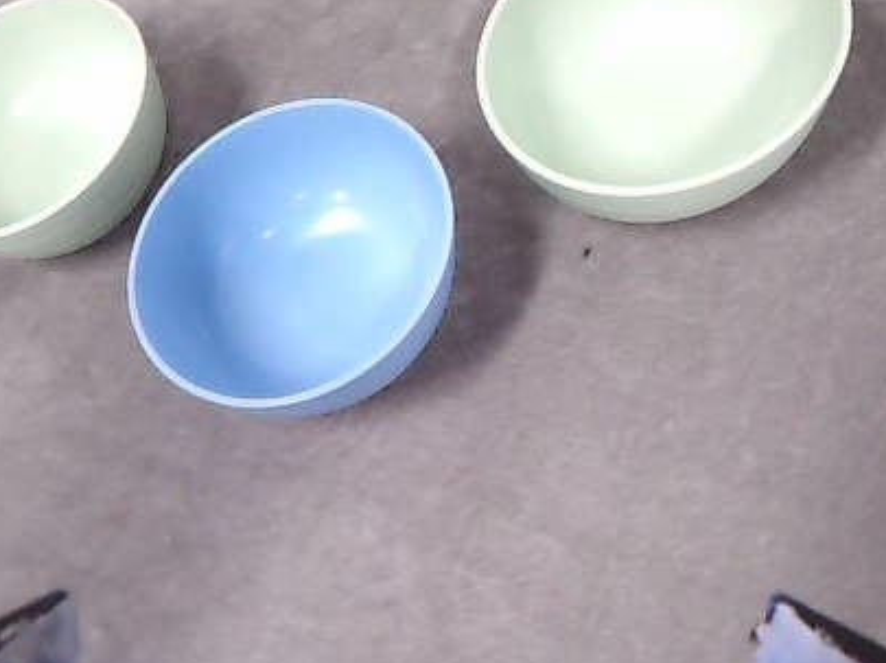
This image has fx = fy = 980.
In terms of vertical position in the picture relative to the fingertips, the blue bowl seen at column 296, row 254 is further up.
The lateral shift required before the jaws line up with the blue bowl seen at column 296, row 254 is 5.6 centimeters to the left.
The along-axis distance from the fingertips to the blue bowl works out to 32.4 centimeters.
